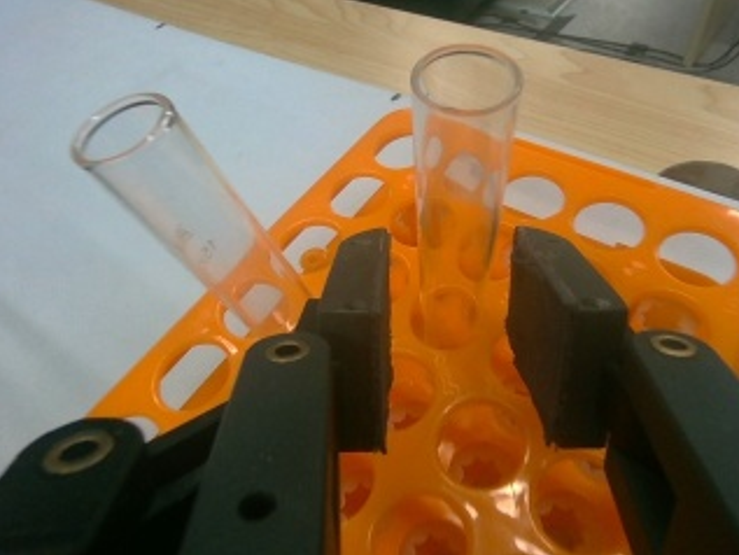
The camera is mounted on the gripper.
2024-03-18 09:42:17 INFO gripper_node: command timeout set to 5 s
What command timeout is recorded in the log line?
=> 5 s
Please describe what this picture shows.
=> A black robotic gripper is positioned over an orange rack that holds two clear, open tubes, with a white surface and light wood behind it.
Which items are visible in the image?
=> Two clear tubes, an orange rack, black gripper jaws, a white surface, a light wooden surface and some dark cables are visible.
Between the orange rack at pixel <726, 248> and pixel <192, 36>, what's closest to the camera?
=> orange rack at pixel <726, 248>
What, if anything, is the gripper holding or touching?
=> The gripper does not appear to be holding anything; its open jaws are on either side of a clear tube.
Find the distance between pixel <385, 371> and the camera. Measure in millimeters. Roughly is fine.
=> 83
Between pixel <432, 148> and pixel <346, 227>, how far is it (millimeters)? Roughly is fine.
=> 84
